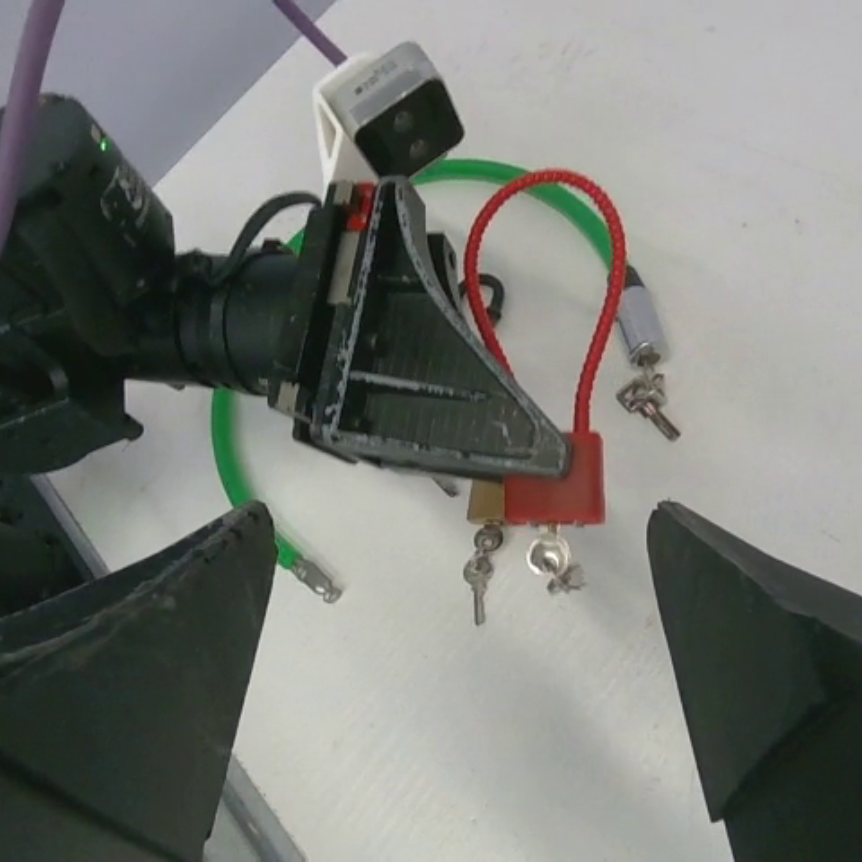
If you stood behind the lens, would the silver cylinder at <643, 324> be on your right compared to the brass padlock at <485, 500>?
Yes.
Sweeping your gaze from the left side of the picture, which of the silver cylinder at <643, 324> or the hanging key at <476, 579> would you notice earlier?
The hanging key.
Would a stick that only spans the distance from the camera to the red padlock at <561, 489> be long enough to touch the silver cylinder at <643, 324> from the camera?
No.
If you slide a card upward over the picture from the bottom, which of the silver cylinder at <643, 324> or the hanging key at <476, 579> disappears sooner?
The hanging key.
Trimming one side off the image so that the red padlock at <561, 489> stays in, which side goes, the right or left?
Left.
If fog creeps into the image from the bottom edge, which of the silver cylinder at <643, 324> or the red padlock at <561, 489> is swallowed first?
The red padlock.
